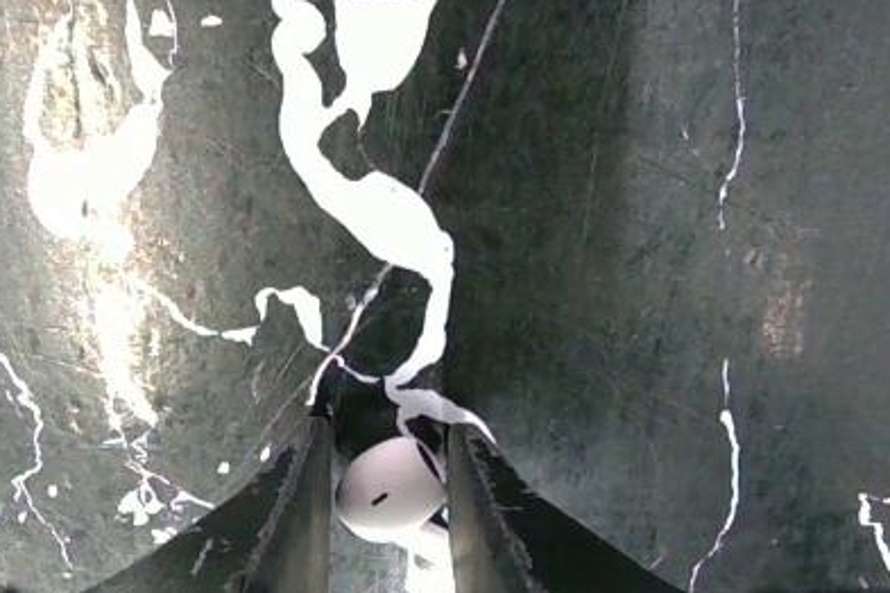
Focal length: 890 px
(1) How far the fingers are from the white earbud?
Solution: 0.009 meters away.
